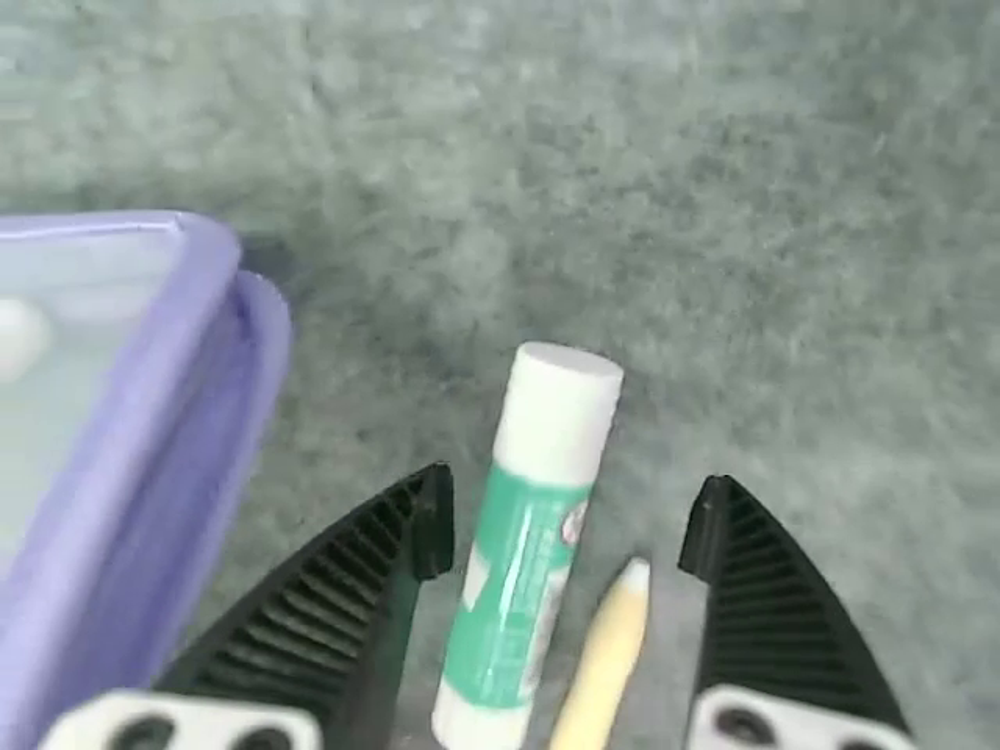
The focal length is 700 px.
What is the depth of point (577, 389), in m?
0.120
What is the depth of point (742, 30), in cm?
12.1
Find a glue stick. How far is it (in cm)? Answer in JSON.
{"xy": [533, 549], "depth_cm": 12.6}
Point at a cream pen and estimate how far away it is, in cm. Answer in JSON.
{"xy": [602, 666], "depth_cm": 14.0}
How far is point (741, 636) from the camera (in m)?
0.090
